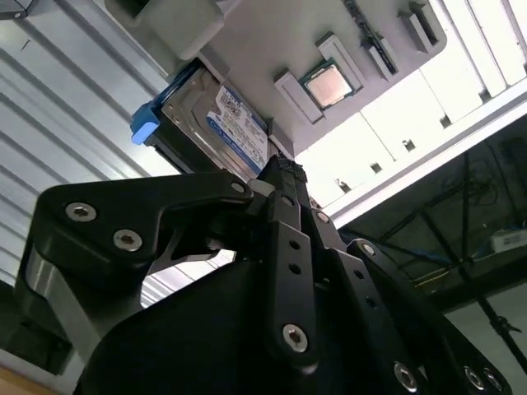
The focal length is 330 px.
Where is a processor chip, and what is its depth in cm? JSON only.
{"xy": [328, 86], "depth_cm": 29.3}
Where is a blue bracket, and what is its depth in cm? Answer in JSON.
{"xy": [145, 121], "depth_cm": 16.3}
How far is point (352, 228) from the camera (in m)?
1.403
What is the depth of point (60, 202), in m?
0.072
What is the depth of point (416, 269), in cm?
150.4
